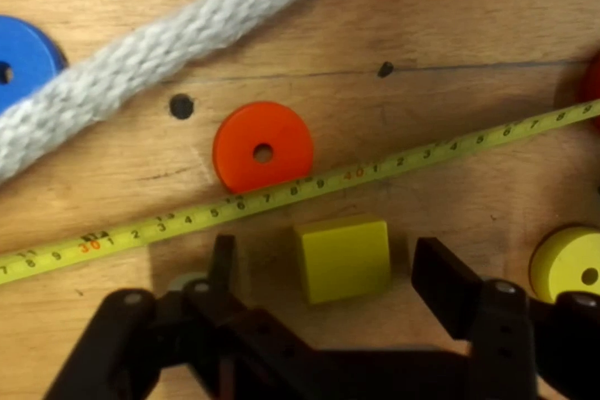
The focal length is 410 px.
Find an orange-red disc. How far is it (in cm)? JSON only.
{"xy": [243, 148], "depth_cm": 14.4}
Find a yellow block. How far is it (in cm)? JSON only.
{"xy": [345, 261], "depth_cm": 14.8}
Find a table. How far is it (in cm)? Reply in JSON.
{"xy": [133, 161], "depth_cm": 15.4}
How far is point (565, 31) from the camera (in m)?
0.154
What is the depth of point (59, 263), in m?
0.150
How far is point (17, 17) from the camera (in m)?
0.141
